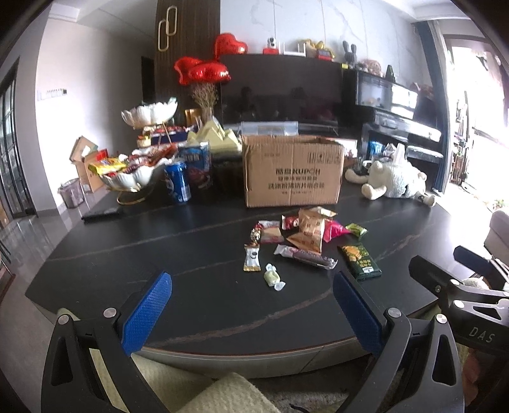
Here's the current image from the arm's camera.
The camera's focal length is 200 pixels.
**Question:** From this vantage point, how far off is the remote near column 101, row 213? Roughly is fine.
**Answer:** 17 inches.

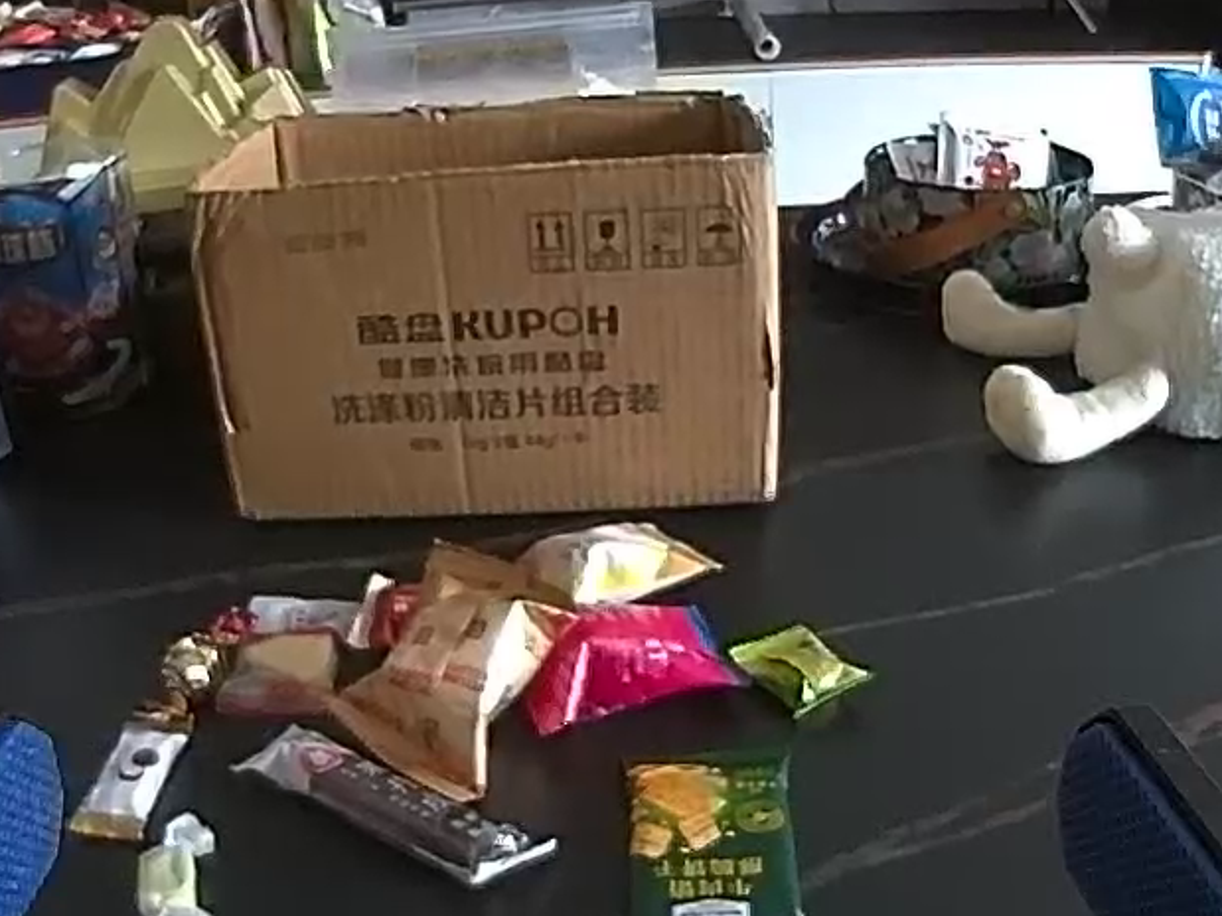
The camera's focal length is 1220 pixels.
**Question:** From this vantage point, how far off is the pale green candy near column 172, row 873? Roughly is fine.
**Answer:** 13 inches.

